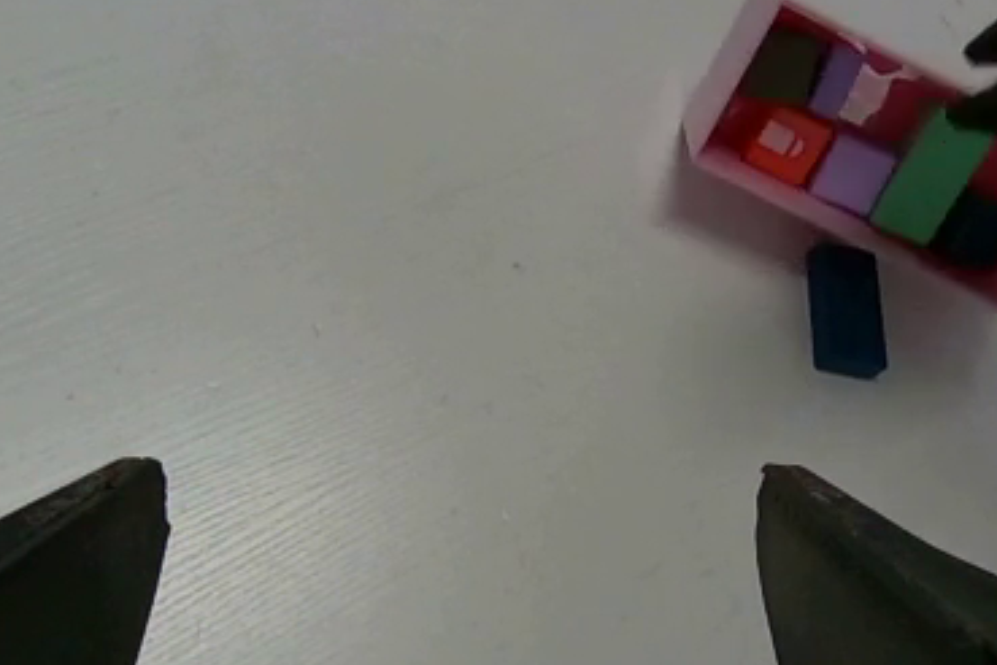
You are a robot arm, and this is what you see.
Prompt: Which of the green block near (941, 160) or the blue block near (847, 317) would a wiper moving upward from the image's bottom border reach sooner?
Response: The blue block.

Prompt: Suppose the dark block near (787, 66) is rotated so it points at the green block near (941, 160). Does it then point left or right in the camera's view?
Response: Right.

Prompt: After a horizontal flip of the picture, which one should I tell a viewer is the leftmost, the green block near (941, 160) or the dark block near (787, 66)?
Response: The green block.

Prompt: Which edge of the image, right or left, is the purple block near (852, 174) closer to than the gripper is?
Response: Right.

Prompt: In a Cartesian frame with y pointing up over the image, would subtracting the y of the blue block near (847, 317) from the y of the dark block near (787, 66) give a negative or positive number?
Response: Positive.

